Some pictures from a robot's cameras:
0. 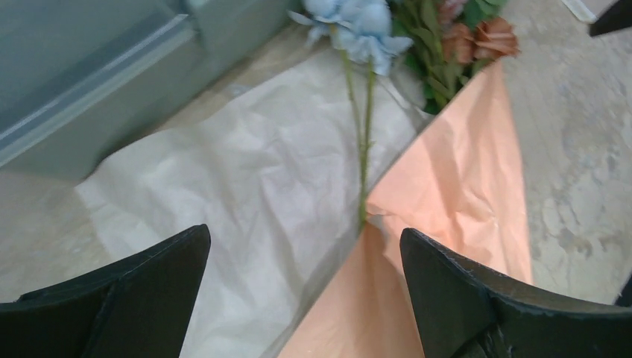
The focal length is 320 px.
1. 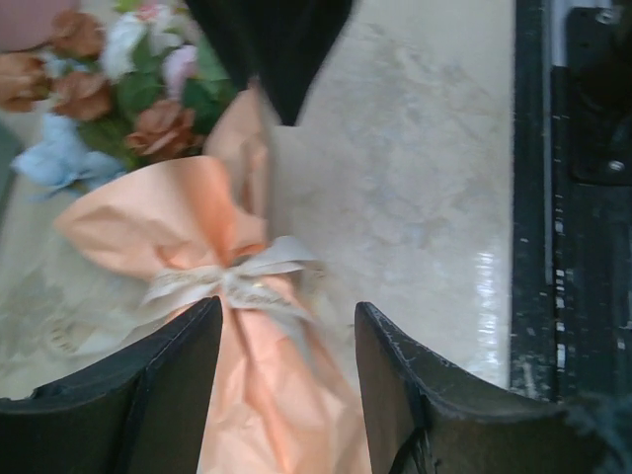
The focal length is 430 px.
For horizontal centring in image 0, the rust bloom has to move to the left.
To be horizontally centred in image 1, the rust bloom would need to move right.
